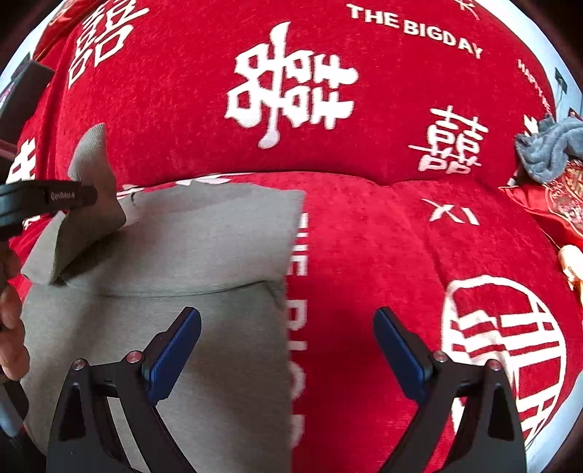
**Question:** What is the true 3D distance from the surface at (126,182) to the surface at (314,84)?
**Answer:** Roughly 392 mm in a straight line.

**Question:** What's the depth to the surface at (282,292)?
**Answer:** It's 178 mm away.

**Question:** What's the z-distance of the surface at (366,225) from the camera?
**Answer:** Its depth is about 268 mm.

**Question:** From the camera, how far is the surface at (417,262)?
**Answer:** Close to 231 mm.

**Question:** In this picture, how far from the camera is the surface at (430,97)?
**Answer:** 268 mm from the camera.

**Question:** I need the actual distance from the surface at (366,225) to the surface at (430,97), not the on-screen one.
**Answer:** About 287 mm.

